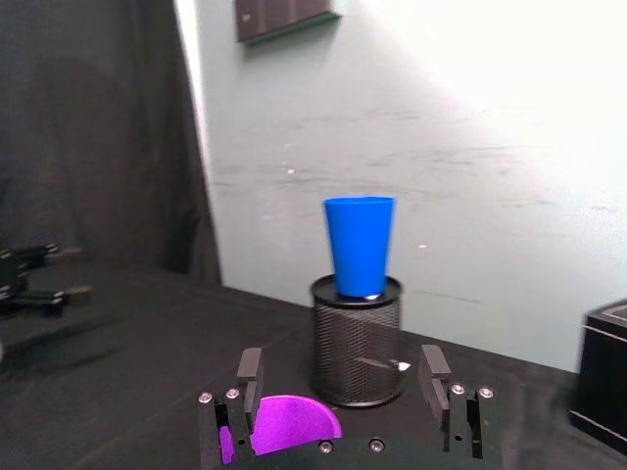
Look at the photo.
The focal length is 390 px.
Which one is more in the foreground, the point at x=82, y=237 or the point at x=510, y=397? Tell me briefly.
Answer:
Should be the point at x=510, y=397.
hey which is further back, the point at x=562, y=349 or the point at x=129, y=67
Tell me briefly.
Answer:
The point at x=129, y=67, by depth.
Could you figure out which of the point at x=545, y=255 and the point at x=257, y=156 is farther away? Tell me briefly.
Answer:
The point at x=257, y=156, by depth.
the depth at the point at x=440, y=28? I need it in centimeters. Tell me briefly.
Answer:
I'd estimate 63.1 cm.
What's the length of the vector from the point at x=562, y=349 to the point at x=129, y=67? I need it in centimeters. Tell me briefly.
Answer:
102.6 cm or so.
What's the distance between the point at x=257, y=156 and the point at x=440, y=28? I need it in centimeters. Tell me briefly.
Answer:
Close to 49.6 cm.
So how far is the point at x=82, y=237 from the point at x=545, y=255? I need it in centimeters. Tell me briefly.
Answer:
Around 90.2 cm, point to point.
